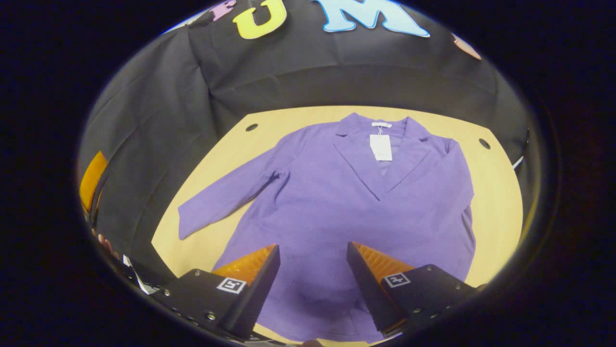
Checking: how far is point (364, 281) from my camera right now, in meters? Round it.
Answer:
0.09 m.
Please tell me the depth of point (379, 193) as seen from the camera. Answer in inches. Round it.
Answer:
About 9 in from the camera.
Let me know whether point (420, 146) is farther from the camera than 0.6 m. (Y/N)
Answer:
N
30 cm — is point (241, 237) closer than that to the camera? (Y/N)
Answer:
Y
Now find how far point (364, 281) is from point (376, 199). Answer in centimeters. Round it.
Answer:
It comes to 15 cm.
